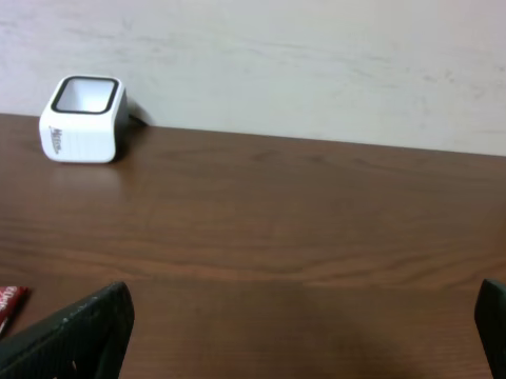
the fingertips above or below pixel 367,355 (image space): Above
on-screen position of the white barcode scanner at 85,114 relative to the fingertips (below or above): Above
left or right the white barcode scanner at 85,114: Left
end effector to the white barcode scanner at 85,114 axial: 13.9 inches
